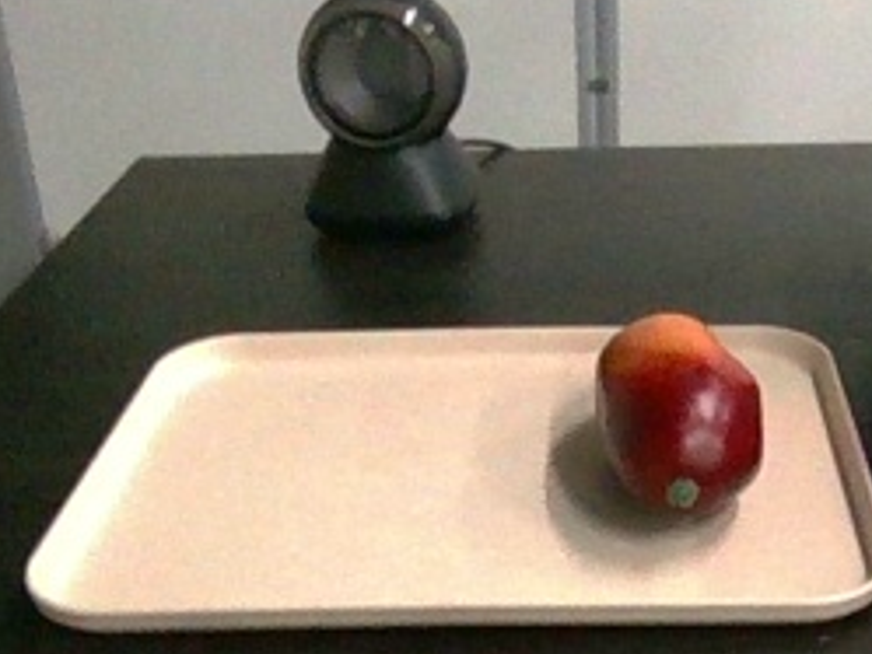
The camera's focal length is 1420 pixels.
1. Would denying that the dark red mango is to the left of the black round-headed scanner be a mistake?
no
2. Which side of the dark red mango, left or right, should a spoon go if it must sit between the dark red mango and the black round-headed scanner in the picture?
left
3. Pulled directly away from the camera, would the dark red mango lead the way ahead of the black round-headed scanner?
no
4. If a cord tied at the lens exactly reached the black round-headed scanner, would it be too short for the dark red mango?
no
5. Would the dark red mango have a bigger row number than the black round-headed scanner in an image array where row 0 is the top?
yes
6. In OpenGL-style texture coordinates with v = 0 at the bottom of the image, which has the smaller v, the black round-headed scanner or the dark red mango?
the dark red mango
